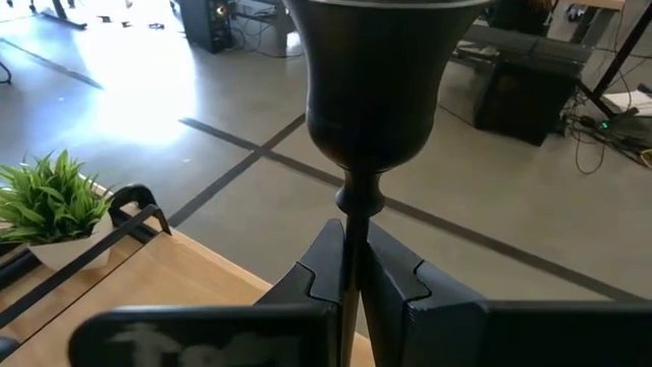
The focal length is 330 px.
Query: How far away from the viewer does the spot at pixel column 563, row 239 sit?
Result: Approx. 161.6 cm.
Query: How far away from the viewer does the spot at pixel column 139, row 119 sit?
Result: Approx. 221.3 cm.
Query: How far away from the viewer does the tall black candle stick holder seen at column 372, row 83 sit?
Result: Approx. 7.0 cm.
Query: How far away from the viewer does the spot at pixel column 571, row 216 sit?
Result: Approx. 172.9 cm.
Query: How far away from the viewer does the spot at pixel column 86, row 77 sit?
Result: Approx. 263.2 cm.
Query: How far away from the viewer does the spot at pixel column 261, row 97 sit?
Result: Approx. 251.1 cm.
